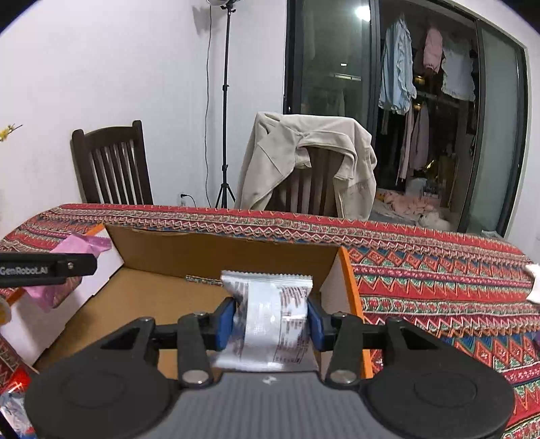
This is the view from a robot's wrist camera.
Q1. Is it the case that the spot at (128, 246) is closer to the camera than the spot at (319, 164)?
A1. Yes

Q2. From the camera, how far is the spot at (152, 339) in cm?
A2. 7.6 cm

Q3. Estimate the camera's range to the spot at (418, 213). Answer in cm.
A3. 259.5 cm

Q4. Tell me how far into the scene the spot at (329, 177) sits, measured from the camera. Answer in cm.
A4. 99.7 cm

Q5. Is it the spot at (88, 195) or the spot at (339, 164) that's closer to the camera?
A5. The spot at (88, 195)

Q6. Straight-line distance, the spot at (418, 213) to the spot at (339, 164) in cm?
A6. 220.3 cm

